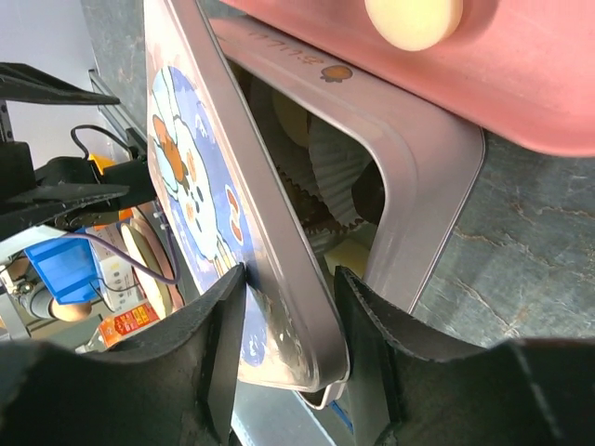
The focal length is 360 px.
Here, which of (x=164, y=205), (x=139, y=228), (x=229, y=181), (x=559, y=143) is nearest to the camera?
(x=559, y=143)

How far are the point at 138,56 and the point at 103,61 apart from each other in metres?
0.198

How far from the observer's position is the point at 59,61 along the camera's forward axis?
2.088 ft

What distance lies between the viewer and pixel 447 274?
174 mm

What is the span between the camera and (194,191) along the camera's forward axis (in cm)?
19.2

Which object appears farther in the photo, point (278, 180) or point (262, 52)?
point (262, 52)

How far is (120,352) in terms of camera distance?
0.212 feet

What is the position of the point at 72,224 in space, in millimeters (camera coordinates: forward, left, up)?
(436, 271, -1)

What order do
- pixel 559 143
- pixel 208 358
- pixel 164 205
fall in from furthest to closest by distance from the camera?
pixel 164 205 → pixel 559 143 → pixel 208 358

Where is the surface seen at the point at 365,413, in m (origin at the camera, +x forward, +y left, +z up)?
(0.094, -0.018, -0.049)

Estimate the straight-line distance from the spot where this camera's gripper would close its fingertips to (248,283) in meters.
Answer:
0.018

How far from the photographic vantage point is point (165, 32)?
153mm

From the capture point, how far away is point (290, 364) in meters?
0.131

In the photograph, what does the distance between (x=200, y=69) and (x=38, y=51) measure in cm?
66.7

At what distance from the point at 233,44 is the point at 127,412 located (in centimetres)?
16.4

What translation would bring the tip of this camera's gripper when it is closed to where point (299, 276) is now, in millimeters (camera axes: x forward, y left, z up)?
(-33, -3, 4)

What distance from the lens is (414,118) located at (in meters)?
0.125

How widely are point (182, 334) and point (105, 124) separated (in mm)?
756

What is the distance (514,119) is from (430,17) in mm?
44

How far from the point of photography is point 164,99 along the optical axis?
0.191m

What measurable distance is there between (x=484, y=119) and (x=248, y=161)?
8.2cm

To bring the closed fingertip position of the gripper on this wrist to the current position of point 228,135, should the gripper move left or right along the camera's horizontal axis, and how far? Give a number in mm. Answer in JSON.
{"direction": "left", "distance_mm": 21}

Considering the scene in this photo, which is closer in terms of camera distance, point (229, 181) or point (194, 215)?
point (229, 181)

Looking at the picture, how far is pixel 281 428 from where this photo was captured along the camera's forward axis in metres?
0.487

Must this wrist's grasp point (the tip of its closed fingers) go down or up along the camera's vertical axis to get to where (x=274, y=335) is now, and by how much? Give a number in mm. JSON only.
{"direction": "down", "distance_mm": 22}

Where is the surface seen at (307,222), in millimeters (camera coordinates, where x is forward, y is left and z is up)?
(188, -6, 1)

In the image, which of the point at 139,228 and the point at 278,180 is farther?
the point at 139,228
